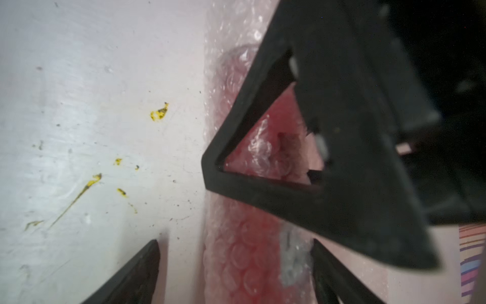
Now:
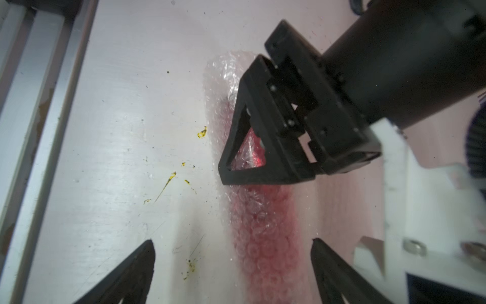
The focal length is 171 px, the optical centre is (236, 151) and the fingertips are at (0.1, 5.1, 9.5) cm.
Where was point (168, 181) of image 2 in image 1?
[84, 190]
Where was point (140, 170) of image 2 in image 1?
[24, 167]
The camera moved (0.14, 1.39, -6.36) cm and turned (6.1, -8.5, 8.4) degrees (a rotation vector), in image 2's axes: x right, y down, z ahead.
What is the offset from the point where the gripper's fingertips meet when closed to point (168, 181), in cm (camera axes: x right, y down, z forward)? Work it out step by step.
Same point in image 1: (84, 190)
Lens distortion: small
Corrected for the turn = (84, 190) rotated by (-6.1, 8.5, -8.4) degrees = (128, 223)
Shift in y = 223 − 181 = 42 px
Pixels from centre = 223 − 151 = 72 px
Depth = (focal length × move down − pixels from centre × move ahead) / shift = (171 × 1.39 − 72 × (-6.36)) / 42 = (237.69 − (-457.92)) / 42 = 695.61 / 42 = 16.6 cm
Right of the camera ≈ -6.6 cm
Down from the camera ≈ 2.7 cm
Offset = (right, down, depth) − fingertips = (-6.6, 2.7, 16.6) − (0.1, 5.1, 9.5) = (-6.7, -2.4, 7.1) cm
If I closed now, would that point be between the fingertips? no
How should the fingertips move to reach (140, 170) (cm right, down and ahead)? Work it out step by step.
Same point in image 1: (24, 167)
Lens distortion: small
Corrected for the turn = (24, 167) rotated by (-6.1, 8.5, -8.4) degrees = (80, 207)
Shift in x = 80 − 140 = -60 px
Pixels from centre = 80 − 236 = -156 px
Depth = (focal length × move right − pixels from centre × move ahead) / shift = (171 × 0.14 − (-156) × (-6.36)) / (-60) = (23.94 − 992.16) / (-60) = -968.22 / (-60) = 16.1 cm
Right of the camera ≈ -9.1 cm
Down from the camera ≈ 1.6 cm
Offset = (right, down, depth) − fingertips = (-9.1, 1.6, 16.1) − (0.1, 5.1, 9.5) = (-9.2, -3.5, 6.6) cm
If I closed now, would that point be between the fingertips? no
